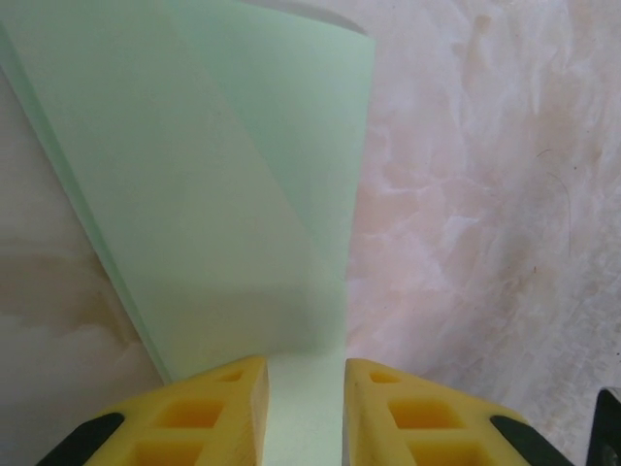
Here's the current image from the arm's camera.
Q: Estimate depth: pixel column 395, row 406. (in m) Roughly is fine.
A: 0.07
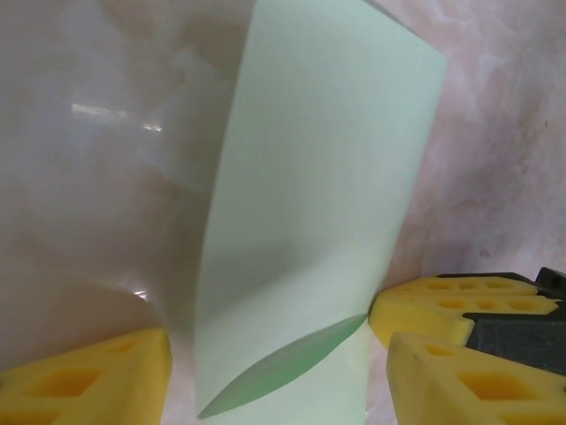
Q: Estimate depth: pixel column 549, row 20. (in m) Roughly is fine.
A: 0.18
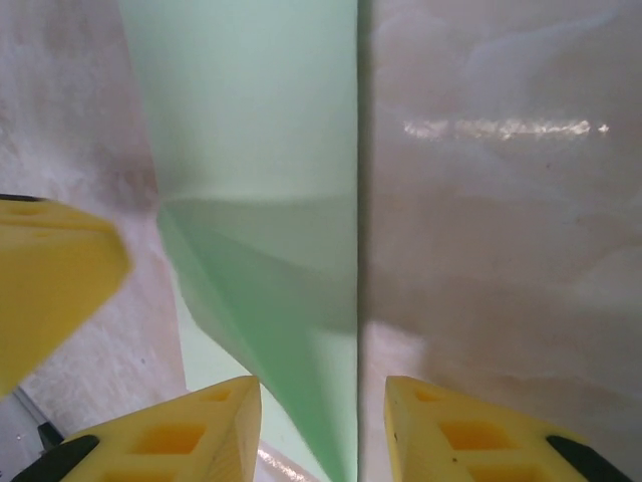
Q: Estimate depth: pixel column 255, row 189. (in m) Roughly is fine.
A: 0.12
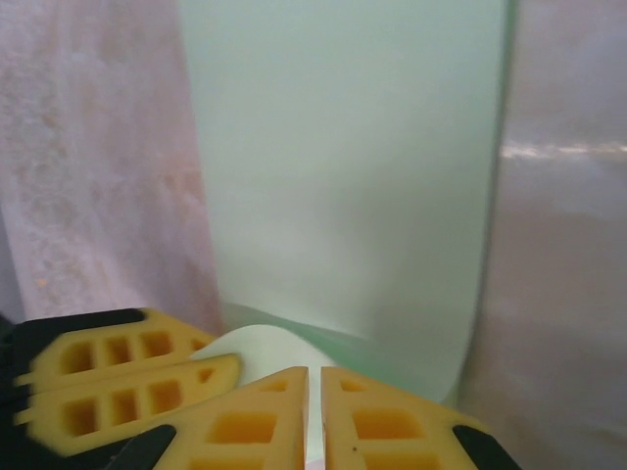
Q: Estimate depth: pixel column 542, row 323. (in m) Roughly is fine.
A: 0.07
